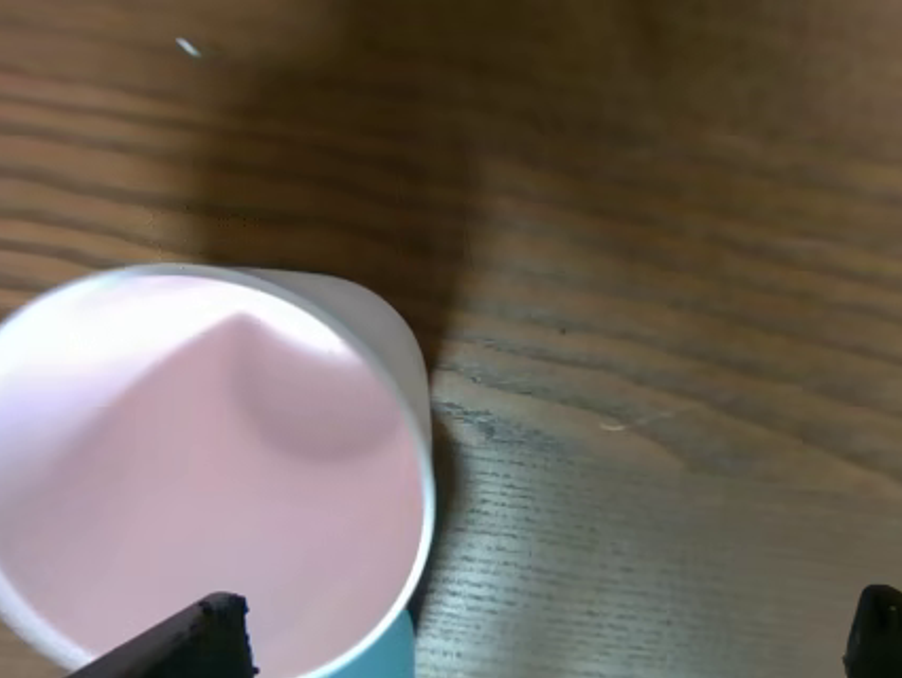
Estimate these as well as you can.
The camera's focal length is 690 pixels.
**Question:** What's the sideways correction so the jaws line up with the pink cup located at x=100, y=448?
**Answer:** Left by 84 millimeters.

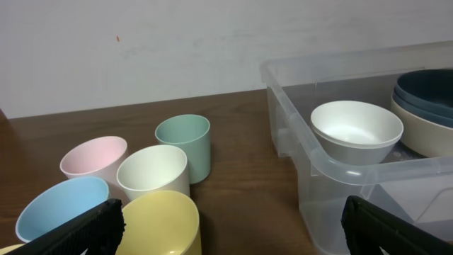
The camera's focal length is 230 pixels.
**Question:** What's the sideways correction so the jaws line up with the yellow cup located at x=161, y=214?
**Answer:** Left by 66 millimeters.

